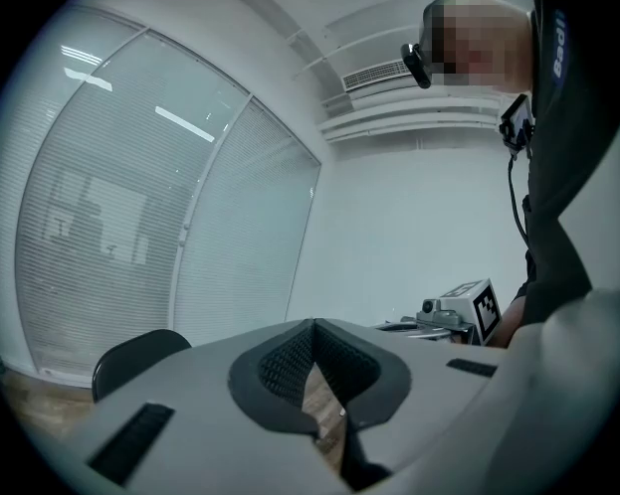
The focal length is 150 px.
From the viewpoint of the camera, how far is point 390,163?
1580 mm

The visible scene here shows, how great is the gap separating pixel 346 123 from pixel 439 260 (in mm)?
1979

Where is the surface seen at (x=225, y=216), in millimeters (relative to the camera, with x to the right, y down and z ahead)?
(-614, -228, 1000)

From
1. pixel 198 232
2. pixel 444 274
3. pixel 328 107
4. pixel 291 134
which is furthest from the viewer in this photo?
pixel 328 107

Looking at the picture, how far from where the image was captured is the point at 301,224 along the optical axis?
5.340 feet

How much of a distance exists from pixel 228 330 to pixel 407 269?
1.676 metres

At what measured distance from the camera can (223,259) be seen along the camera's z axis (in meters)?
1.022

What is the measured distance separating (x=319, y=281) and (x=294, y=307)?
1.396ft

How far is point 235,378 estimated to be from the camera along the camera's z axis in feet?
0.140

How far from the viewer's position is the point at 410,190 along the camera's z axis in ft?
4.566

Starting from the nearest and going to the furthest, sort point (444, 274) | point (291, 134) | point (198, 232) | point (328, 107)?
1. point (198, 232)
2. point (444, 274)
3. point (291, 134)
4. point (328, 107)

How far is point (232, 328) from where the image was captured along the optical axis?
1.096 metres

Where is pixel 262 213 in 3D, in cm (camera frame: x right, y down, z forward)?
(-40.9, -29.4, 123.9)

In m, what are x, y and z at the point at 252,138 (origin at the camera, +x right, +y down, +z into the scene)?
(-0.487, -0.914, 1.055)

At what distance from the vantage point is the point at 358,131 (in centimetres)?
156.7

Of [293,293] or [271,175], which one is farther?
[293,293]

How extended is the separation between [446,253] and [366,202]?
3.280ft

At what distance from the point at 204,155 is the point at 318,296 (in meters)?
1.710

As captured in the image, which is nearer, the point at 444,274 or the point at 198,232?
the point at 198,232

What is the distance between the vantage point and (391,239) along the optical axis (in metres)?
1.402

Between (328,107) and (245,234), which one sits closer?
(245,234)

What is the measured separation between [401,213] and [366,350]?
168.5cm

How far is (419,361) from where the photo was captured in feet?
0.145
